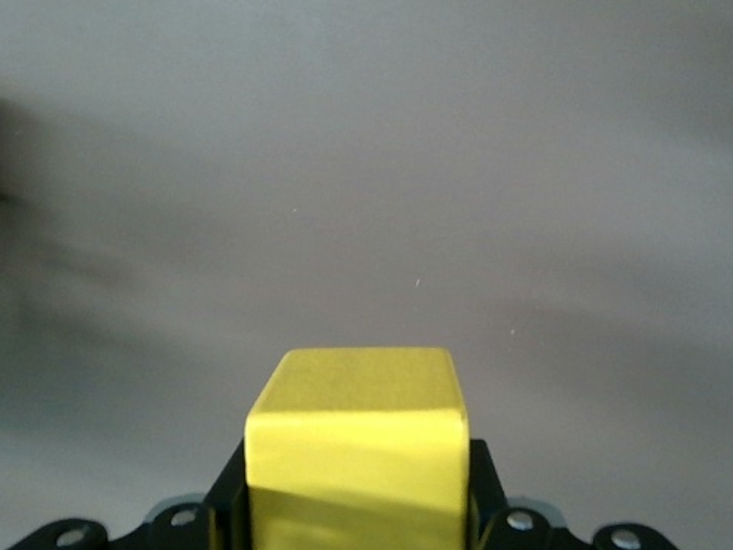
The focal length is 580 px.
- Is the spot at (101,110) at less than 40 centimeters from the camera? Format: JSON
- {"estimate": false}
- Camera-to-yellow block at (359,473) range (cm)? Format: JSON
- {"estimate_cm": 12.6}
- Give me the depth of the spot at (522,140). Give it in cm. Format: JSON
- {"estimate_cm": 47.6}
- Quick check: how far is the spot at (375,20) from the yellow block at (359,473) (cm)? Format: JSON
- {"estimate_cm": 43.1}
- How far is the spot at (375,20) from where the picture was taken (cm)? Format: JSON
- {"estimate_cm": 47.3}
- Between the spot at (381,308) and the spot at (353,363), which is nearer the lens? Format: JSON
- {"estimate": "spot at (353,363)"}
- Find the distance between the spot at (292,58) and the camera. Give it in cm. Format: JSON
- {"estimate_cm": 49.6}
